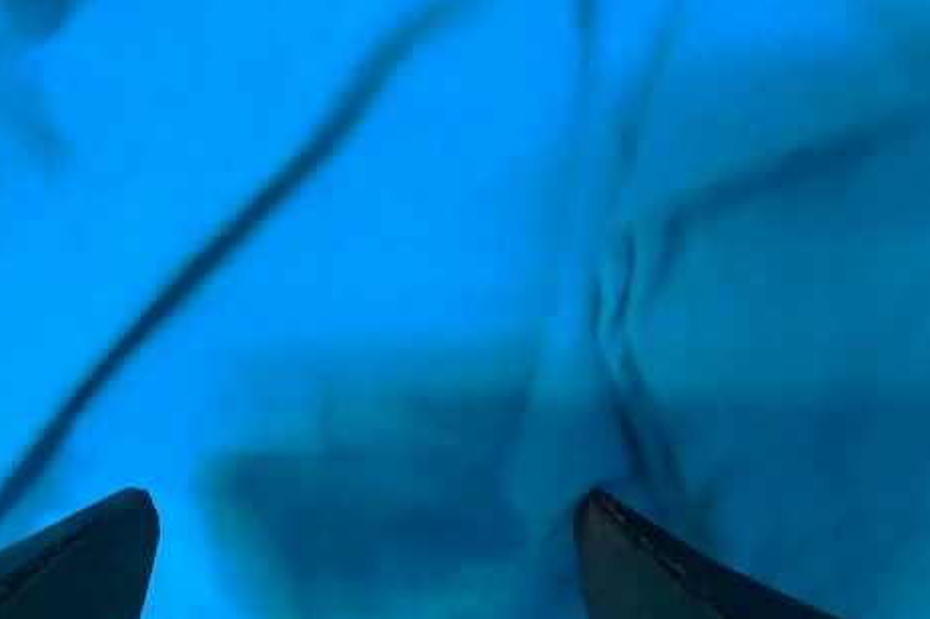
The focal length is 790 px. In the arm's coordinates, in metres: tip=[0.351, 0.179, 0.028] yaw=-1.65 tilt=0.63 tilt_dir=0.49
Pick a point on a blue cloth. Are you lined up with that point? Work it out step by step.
Blue cloth: pixel (652, 237)
Going straight down, the gripper lands at: (390, 483)
Offset right in the image: about 0.046 m
Offset up in the image: about 0.052 m
Image right, in the arm's axes = (cos(yaw), sin(yaw)) = (cos(-1.65), sin(-1.65)) = (-0.079, -0.997)
Image up, in the arm's axes = (-sin(yaw), cos(yaw)) = (0.997, -0.079)
Move = offset right * image right + offset up * image up = 0.046 * (-0.079, -0.997) + 0.052 * (0.997, -0.079) = (0.048, -0.050) m
Goal = tip + move = (0.351, 0.179) + (0.048, -0.050) = (0.399, 0.129) m
Length of the move = sqrt(0.048^2 + (-0.050)^2) = 0.069 m
Lined up (within 0.02 m)? 0.069 >= 0.02, so no
